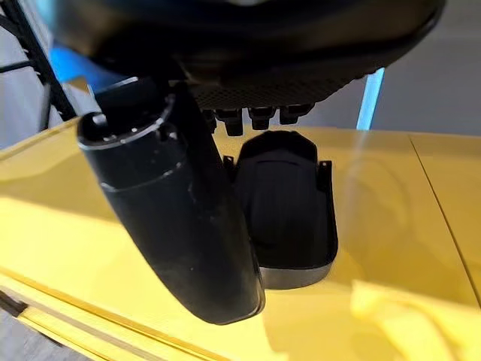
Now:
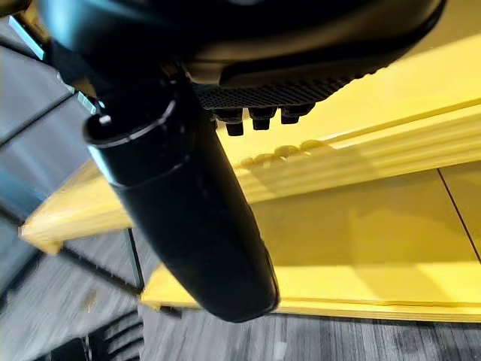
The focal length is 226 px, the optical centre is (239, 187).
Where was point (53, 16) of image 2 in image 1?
moved
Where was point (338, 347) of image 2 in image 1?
out of view
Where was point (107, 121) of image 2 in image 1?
on the gripper
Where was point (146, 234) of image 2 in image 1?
on the gripper
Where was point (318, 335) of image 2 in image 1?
out of view
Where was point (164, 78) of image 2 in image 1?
on the gripper
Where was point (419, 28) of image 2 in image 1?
on the gripper
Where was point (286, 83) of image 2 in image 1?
on the gripper
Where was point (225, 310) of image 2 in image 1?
on the gripper
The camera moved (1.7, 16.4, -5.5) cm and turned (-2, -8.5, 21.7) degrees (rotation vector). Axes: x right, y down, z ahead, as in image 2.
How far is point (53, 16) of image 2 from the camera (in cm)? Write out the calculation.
In image 1: it moved, so can't triangulate
Estimated depth ≈ 4.1 cm
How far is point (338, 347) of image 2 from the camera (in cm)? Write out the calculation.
In image 1: out of view, so can't triangulate
Estimated depth ≈ 57.3 cm
